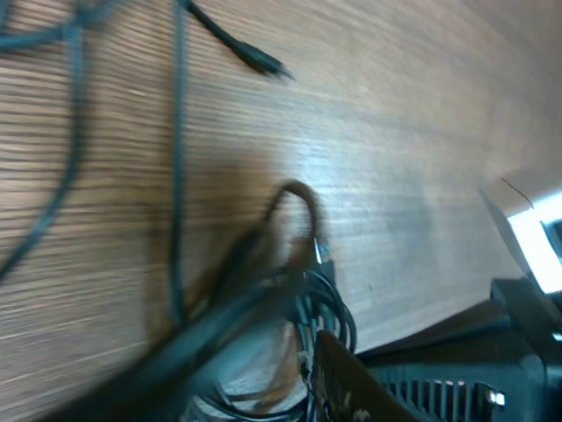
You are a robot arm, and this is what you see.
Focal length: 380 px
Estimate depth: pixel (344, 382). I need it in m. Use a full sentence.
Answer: Measured from the camera, pixel (344, 382) is 0.068m away.
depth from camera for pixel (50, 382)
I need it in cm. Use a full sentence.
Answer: Pixel (50, 382) has a depth from the camera of 12.5cm.
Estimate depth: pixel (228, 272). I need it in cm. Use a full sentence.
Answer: From the viewpoint of this photo, pixel (228, 272) is 17.0cm away.
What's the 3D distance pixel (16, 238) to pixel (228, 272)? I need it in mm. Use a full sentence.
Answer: The real-world distance between pixel (16, 238) and pixel (228, 272) is approximately 84mm.
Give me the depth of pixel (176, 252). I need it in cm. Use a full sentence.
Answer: The estimated depth of pixel (176, 252) from the camera is 15.2cm.
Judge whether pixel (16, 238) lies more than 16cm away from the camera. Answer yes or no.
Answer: no
